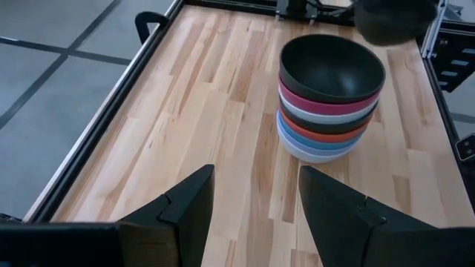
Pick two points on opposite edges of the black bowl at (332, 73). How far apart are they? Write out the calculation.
Real size ~ 14.5 cm
Edges: (280, 69), (384, 69)
Size in pixels = 384 - 280 = 104 px
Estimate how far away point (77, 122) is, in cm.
158.3
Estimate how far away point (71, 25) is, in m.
2.213
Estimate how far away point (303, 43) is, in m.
0.388
